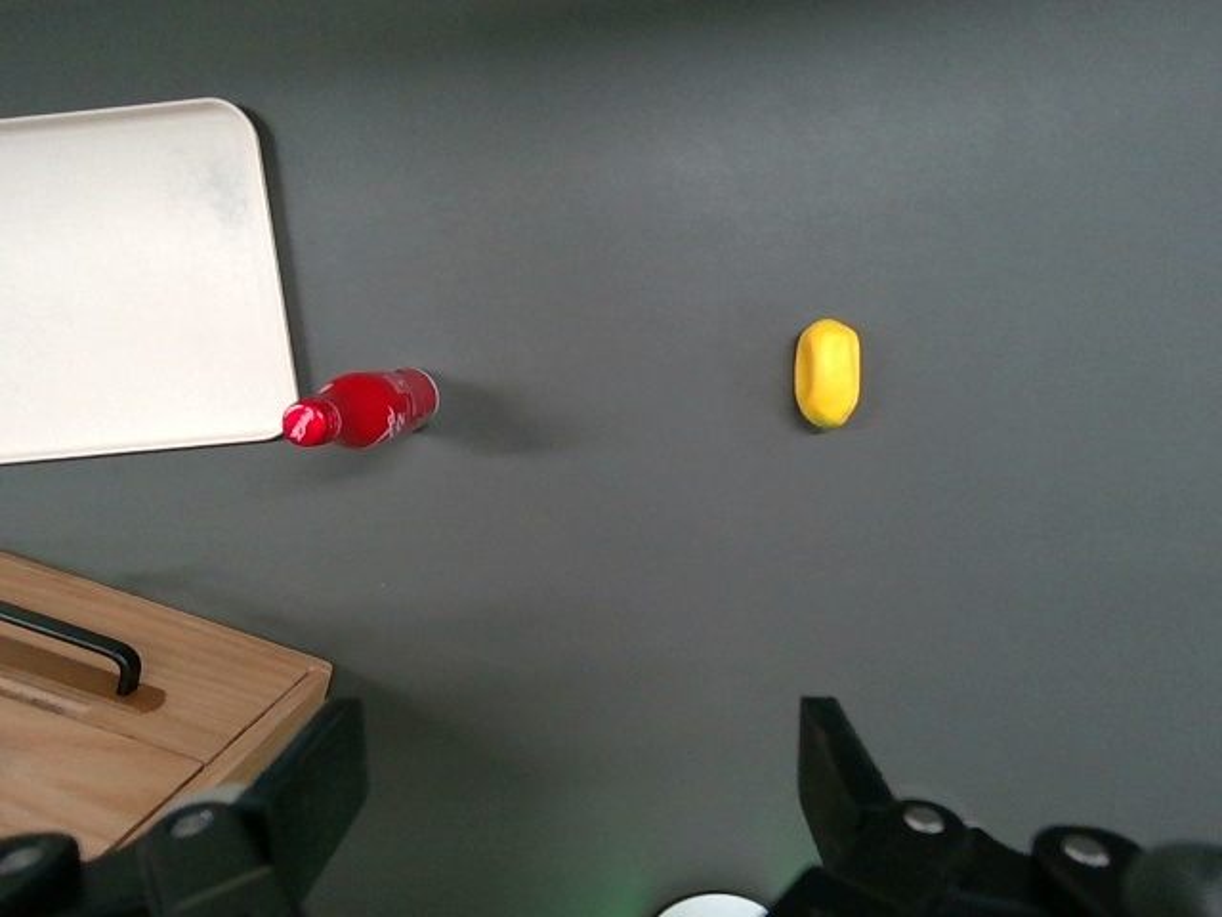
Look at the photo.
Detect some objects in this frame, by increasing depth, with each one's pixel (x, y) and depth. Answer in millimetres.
- red bottle: [359, 409], 468 mm
- wooden box: [212, 703], 540 mm
- white tray: [142, 308], 601 mm

